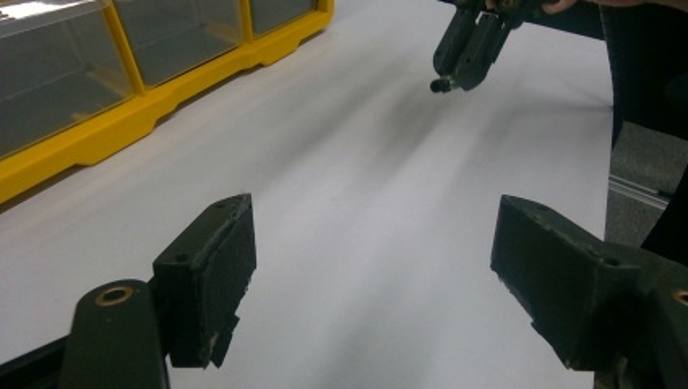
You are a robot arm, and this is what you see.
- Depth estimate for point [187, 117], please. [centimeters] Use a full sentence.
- From where the picture was taken, point [187, 117] is about 29.9 centimeters away.
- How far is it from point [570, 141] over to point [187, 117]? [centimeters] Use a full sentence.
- The estimated distance from point [187, 117] to point [570, 141] is 33.8 centimeters.
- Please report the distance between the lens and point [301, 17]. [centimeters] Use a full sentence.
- Judging by eye, point [301, 17] is 40.0 centimeters from the camera.
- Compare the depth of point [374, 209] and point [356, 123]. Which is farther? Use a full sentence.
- Between point [374, 209] and point [356, 123], the one lying at greater depth is point [356, 123].
